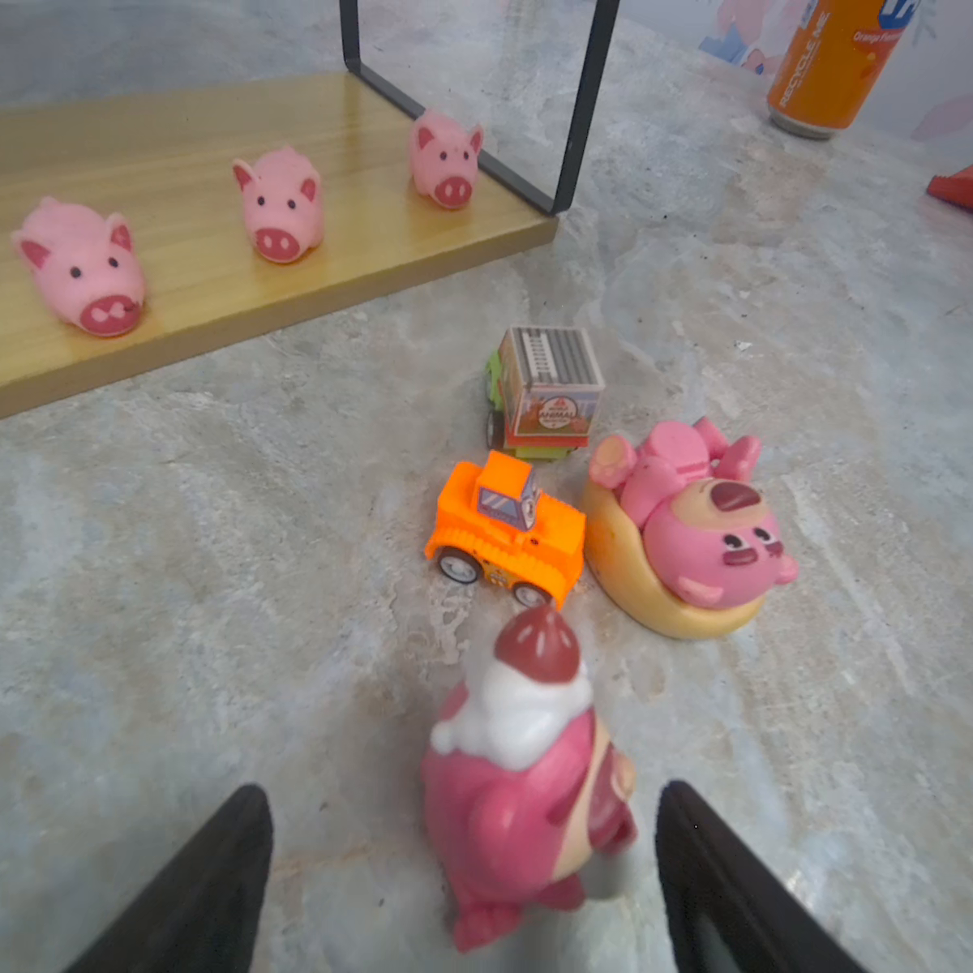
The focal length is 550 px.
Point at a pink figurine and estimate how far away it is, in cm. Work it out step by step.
Position in the image: (90, 281)
Edge pixels: (49, 197), (124, 333)
Size in the image = √((124 - 49)² + (333 - 197)²) = 155 px
Physical size ≈ 5.0 cm
Depth = focal length · physical size / size in the image = 550 · 5.0 / 155 = 17.7 cm
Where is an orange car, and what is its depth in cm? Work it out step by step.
Position in the image: (512, 535)
Edge pixels: (438, 503), (582, 553)
Size in the image = √((582 - 438)² + (553 - 503)²) = 152 px
Physical size ≈ 4.1 cm
Depth = focal length · physical size / size in the image = 550 · 4.1 / 152 = 14.8 cm
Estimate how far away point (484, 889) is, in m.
0.090
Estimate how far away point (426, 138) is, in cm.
25.1
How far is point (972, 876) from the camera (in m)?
0.132
